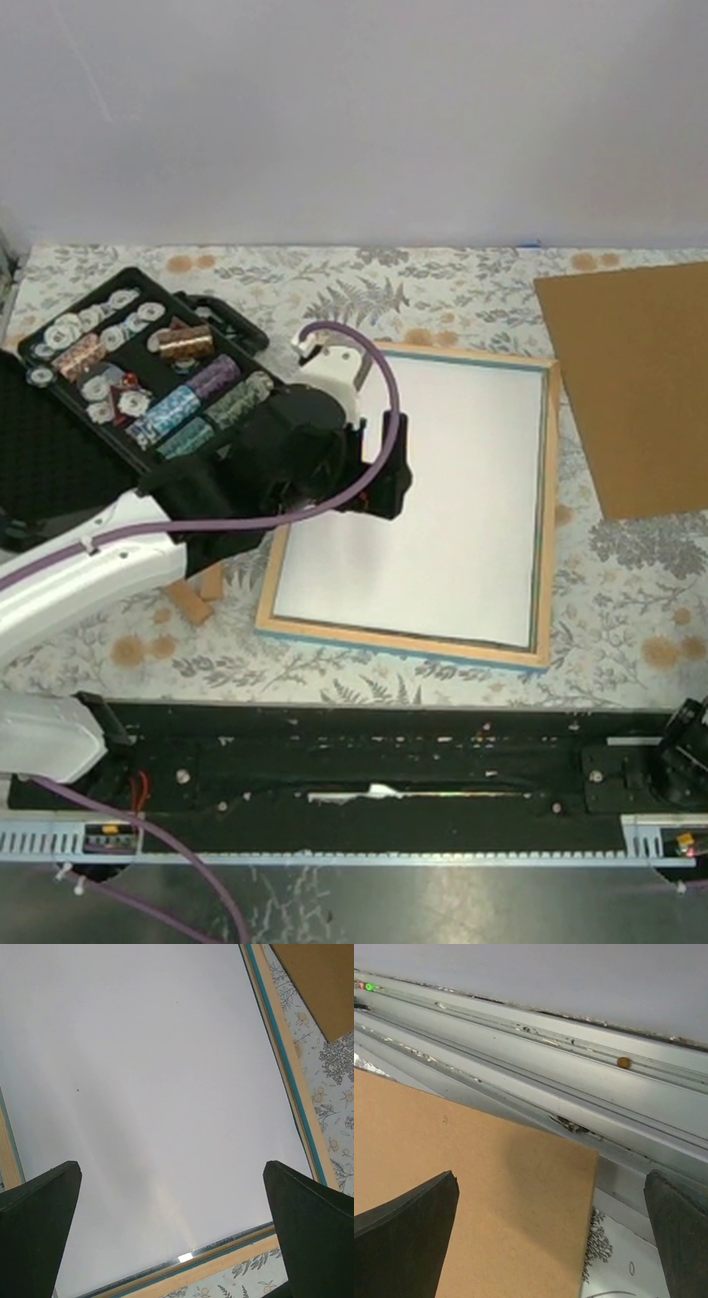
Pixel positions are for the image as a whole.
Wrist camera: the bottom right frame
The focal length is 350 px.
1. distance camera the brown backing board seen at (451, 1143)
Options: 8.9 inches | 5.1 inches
8.9 inches
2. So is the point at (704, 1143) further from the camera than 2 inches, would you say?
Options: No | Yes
Yes
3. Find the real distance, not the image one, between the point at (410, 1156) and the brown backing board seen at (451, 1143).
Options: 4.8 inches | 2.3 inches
2.3 inches
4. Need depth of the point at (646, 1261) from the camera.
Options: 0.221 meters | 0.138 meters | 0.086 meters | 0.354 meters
0.138 meters
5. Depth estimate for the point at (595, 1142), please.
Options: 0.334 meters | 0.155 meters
0.155 meters
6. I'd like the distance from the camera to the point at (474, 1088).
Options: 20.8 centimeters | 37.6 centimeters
20.8 centimeters
